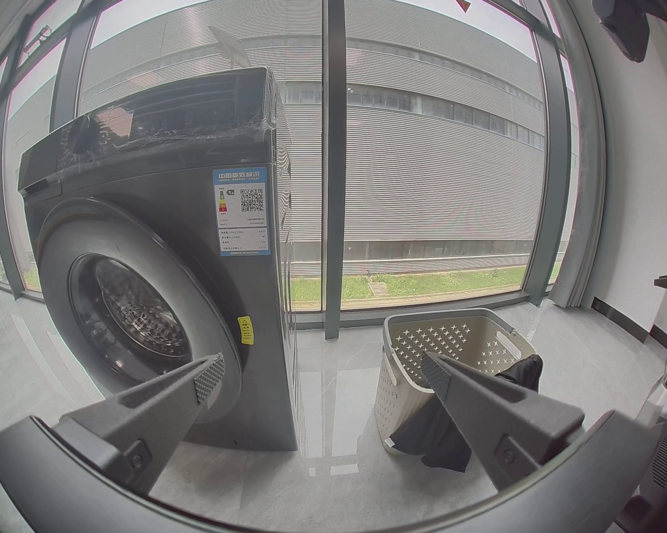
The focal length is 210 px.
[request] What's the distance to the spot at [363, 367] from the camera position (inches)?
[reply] 32.0 in, roughly.
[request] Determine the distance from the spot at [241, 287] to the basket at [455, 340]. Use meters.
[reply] About 0.652 m.
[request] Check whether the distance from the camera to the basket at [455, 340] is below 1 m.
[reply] Yes
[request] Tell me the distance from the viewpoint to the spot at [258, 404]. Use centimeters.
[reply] 37.2 cm, roughly.
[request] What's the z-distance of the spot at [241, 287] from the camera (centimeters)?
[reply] 27.0 cm.
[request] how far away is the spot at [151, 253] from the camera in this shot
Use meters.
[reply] It's 0.196 m away.
